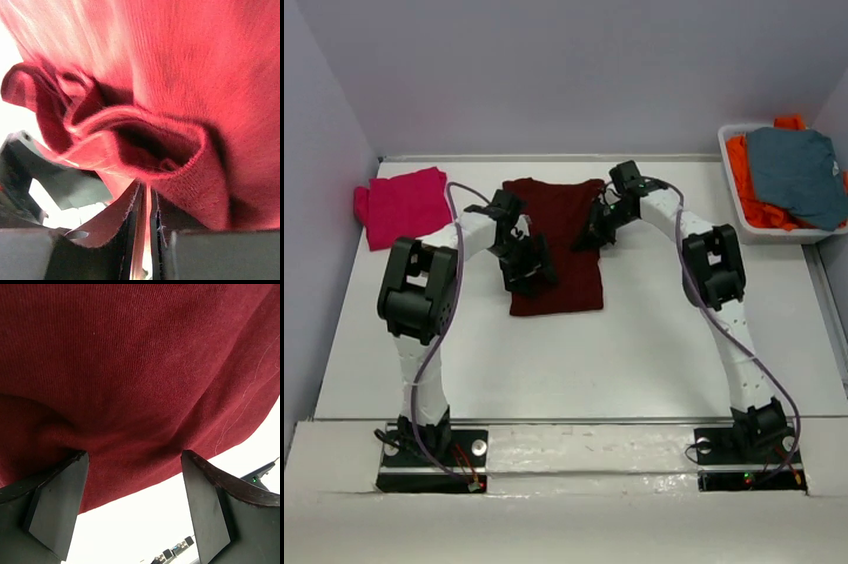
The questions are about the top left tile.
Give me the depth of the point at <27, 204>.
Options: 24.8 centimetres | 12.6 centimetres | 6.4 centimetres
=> 24.8 centimetres
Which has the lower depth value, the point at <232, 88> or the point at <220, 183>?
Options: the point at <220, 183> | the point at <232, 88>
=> the point at <232, 88>
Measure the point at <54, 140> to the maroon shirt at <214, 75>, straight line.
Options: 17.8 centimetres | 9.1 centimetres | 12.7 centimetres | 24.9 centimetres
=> 12.7 centimetres
